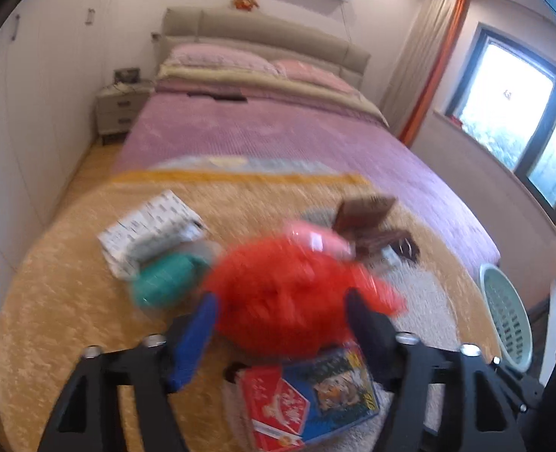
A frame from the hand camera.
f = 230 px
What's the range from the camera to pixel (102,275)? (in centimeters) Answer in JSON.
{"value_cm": 14.0}
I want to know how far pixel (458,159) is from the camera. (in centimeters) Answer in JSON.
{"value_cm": 158.8}
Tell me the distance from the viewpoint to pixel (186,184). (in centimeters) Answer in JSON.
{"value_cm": 24.0}
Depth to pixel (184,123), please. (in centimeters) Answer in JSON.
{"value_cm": 79.2}
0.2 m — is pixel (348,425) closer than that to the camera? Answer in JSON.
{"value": true}
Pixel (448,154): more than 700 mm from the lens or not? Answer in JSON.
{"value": true}
